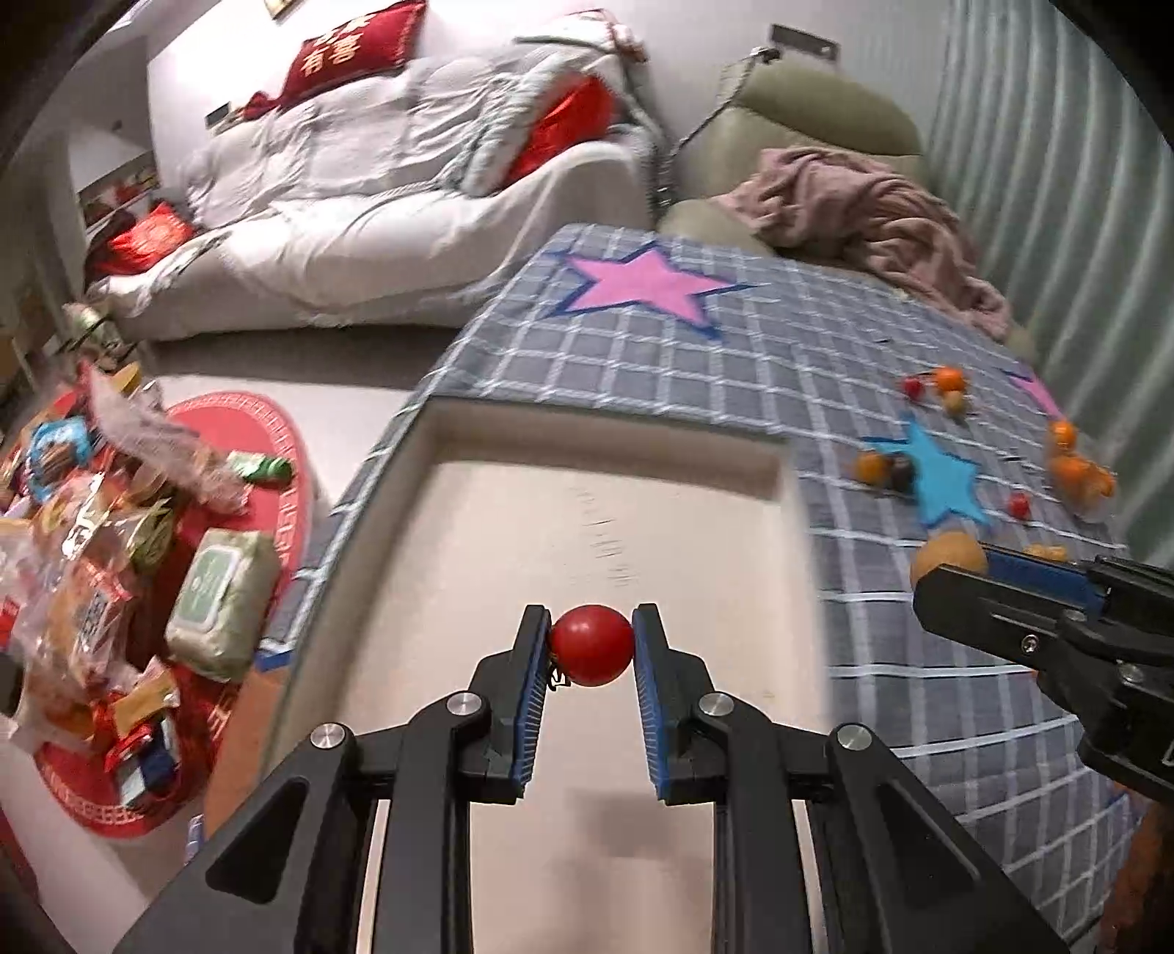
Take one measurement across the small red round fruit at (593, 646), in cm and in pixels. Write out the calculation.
Actual size ≈ 2.2 cm
Edges: (574, 607), (611, 681)
Size in pixels = √((611 − 574)² + (681 − 607)²) = 83 px
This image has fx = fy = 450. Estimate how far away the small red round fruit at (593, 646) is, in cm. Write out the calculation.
Depth = focal length × actual size / size in pixels = 450 × 2.2 / 83 = 11.9 cm
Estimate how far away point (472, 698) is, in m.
0.080
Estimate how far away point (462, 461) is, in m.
0.255
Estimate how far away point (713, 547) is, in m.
0.225
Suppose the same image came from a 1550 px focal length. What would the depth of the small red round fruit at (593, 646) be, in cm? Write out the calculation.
Depth = focal length × actual size / size in pixels = 1550 × 2.2 / 83 = 41.1 cm
